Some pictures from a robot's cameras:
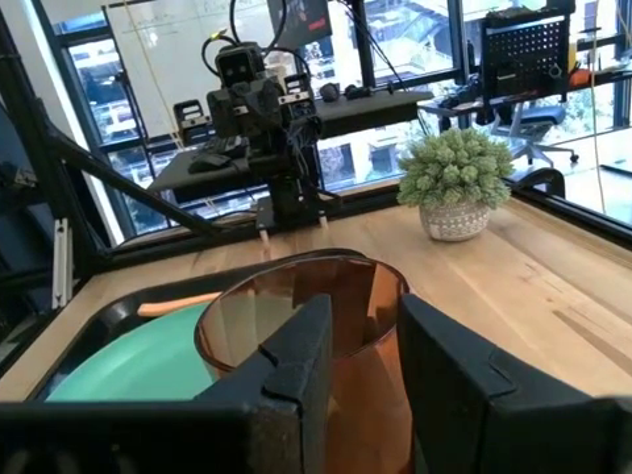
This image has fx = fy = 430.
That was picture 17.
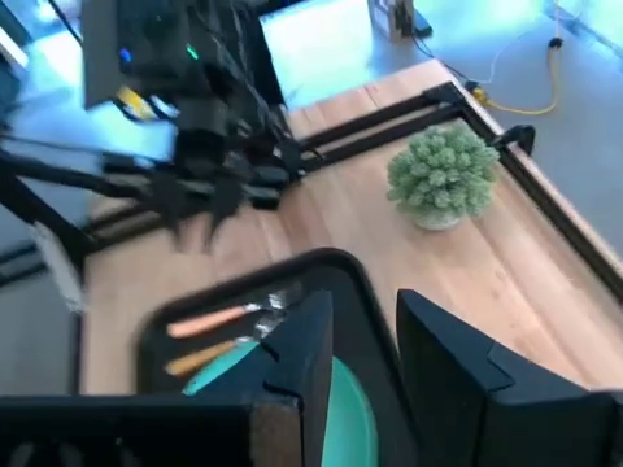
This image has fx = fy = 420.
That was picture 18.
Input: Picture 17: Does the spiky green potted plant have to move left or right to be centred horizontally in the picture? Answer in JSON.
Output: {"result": "left"}
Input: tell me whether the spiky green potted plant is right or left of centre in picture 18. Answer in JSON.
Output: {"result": "right"}
